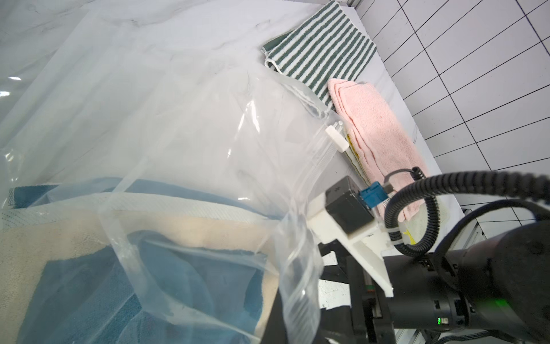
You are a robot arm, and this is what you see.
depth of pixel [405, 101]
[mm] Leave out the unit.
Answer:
622
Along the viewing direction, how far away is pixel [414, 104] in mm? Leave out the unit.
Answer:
602
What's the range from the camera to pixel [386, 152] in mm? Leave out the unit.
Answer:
440
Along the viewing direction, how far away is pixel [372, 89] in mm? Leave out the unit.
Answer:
479
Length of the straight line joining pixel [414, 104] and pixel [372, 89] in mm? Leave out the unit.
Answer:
225
